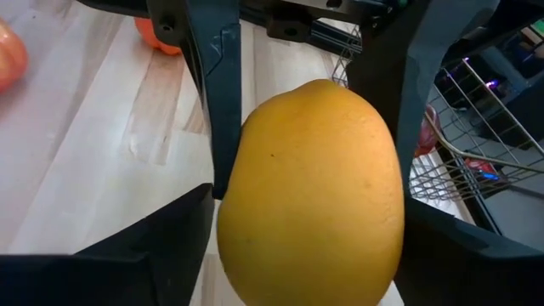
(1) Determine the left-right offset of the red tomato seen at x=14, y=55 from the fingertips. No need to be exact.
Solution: 9 in left, approximately.
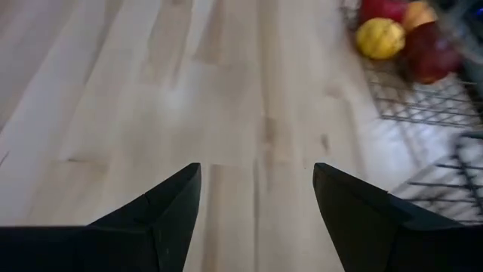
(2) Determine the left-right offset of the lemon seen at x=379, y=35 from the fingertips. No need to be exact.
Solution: 7 in right, approximately.
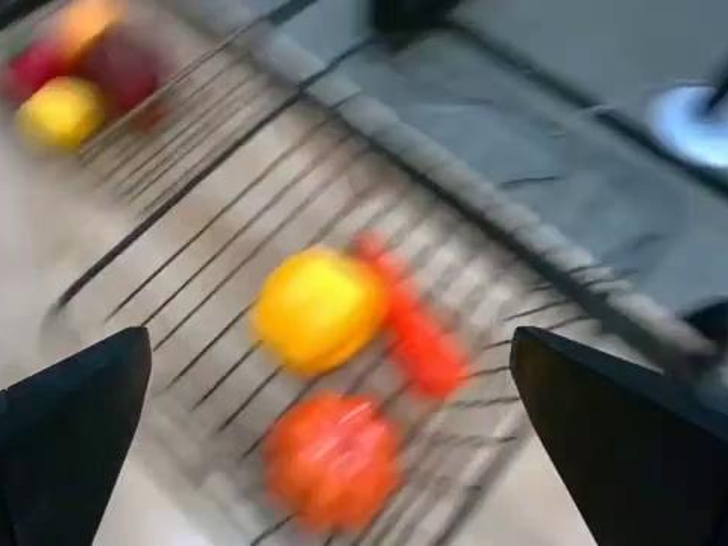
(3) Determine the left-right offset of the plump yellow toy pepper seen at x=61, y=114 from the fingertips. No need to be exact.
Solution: 9 in left, approximately.
